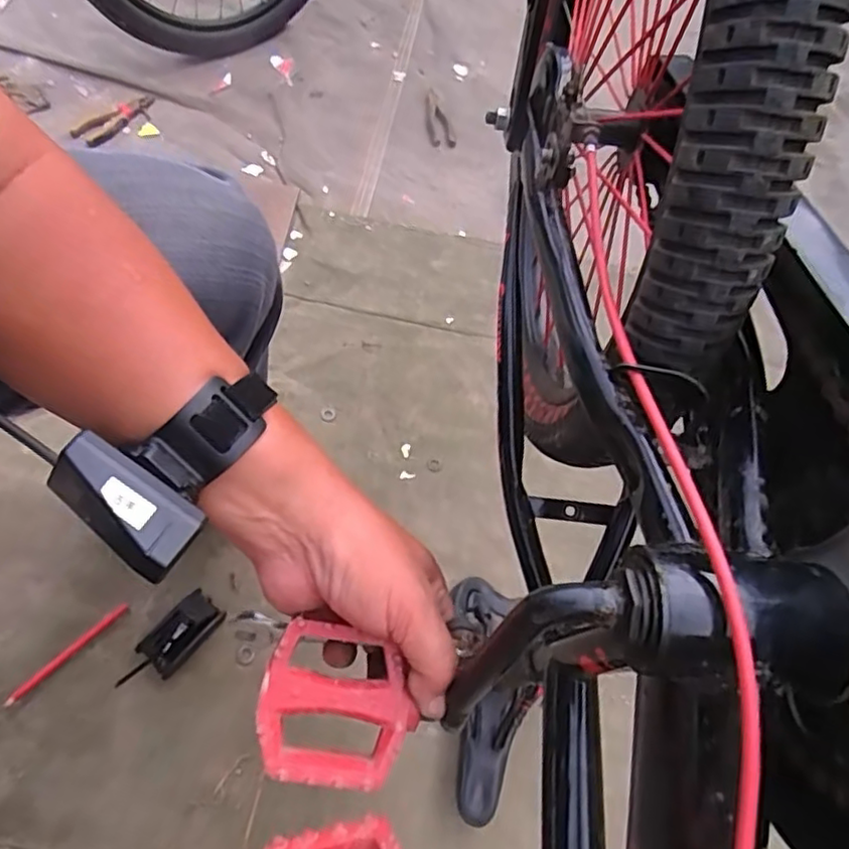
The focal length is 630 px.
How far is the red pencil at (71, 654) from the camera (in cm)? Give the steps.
Opposite edges: (3, 706), (127, 605)
Actual span across the view ≈ 16.6 cm
Span in pixels = √((127 - 3)² + (706 - 605)²) = 160 px
Distance = focal length · actual span / span in pixels = 630 · 16.6 / 160 = 65.4 cm
